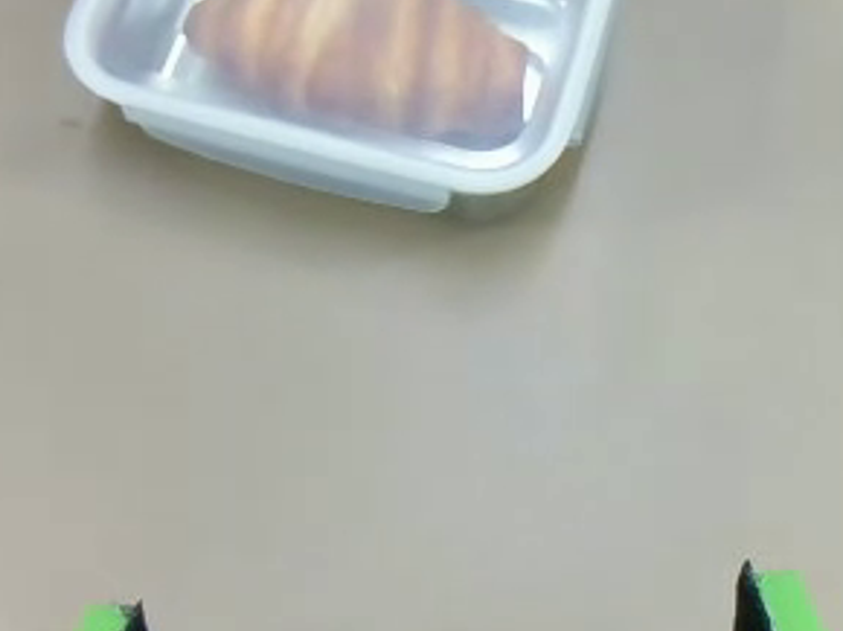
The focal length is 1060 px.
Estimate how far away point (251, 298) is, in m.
0.404
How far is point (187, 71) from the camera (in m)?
0.430
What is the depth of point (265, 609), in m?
0.373
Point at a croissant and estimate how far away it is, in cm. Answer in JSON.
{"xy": [367, 42], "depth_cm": 39.1}
